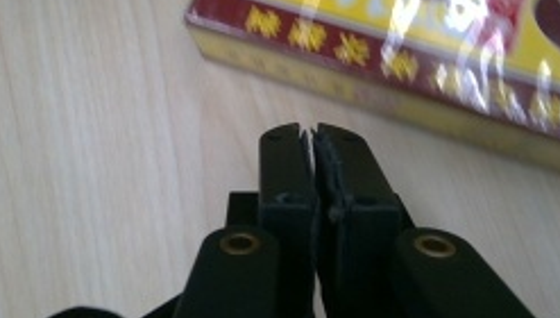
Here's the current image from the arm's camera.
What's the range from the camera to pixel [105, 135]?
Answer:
139 mm
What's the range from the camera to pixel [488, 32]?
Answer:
112 mm
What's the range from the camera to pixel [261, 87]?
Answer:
138 mm
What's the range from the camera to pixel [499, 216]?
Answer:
125 mm
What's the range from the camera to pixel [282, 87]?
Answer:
137 mm
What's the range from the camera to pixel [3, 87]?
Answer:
144 mm
